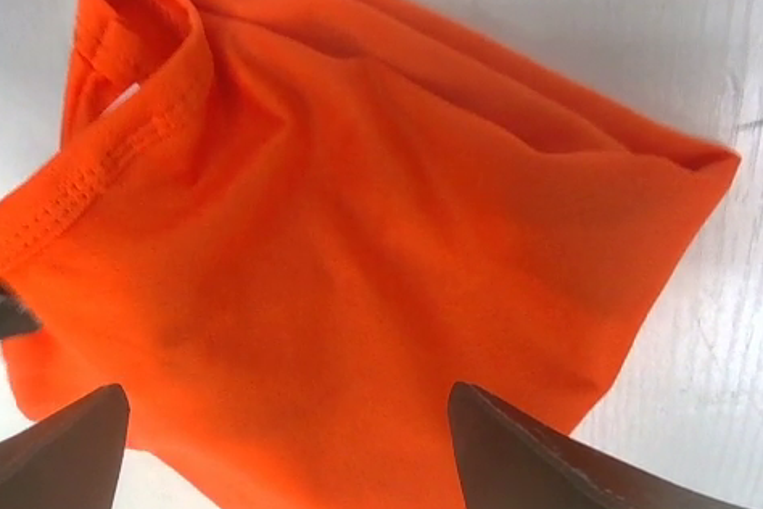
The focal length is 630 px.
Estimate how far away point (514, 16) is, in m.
0.164
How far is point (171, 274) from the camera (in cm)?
17.4
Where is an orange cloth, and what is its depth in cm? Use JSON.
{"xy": [367, 263], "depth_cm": 18.9}
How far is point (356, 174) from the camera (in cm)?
18.3
